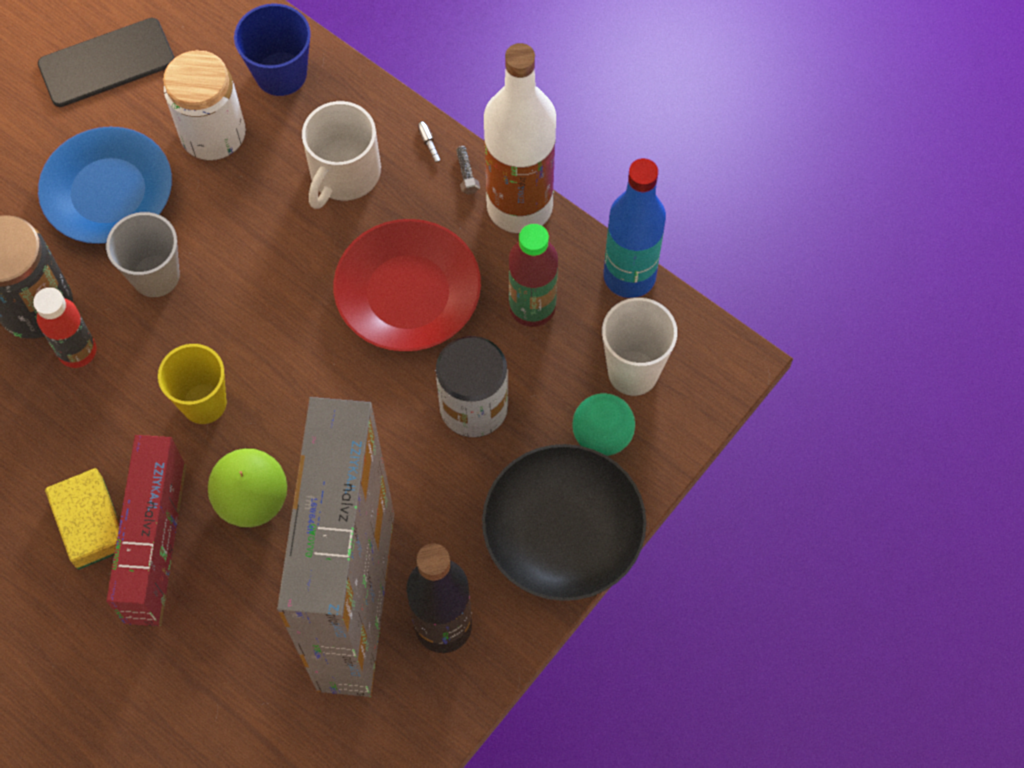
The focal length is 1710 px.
distance between pixel (40, 577) and the bottle at pixel (519, 146) (m): 0.7
sensor-to-phone at pixel (105, 62) distance (m): 2.0
the bottle at pixel (519, 146) depth estimate (m): 1.8
